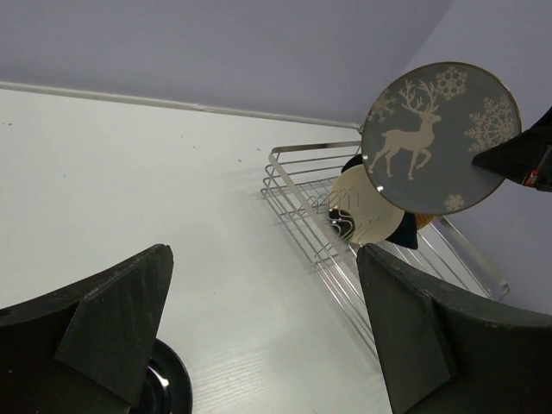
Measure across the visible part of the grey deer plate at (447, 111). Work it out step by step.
Actual size ≈ 20.8 cm
Edge pixels: (413, 212), (465, 63)
Size in pixels = √((465 − 413)² + (212 − 63)²) = 158 px
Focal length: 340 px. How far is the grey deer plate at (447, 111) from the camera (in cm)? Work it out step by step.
Distance = focal length × actual size ÷ size in pixels = 340 × 20.8 ÷ 158 = 44.8 cm
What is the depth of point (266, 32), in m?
0.706
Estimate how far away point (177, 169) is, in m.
0.599
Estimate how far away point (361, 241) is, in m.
0.627
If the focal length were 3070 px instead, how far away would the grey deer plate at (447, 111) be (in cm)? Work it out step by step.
Distance = focal length × actual size ÷ size in pixels = 3070 × 20.8 ÷ 158 = 404.2 cm
